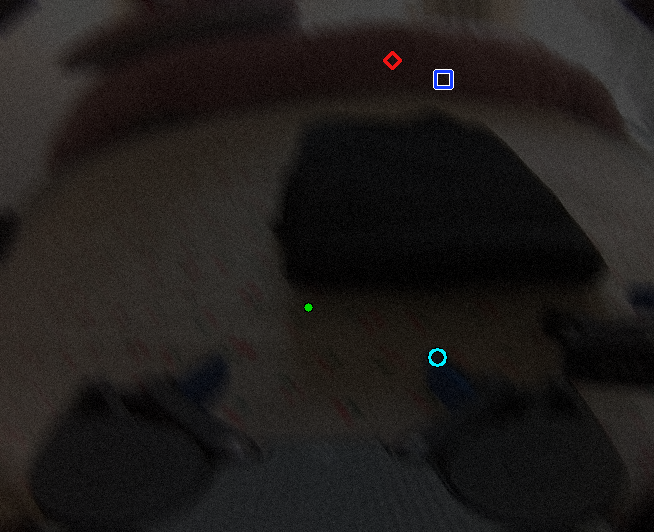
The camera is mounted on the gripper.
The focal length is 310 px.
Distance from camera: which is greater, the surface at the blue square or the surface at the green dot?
the surface at the blue square

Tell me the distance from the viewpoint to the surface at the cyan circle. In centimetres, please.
approx. 12.7 cm

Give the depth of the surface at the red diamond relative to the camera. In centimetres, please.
approx. 50.7 cm

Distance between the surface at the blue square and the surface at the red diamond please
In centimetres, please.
approx. 13.2 cm

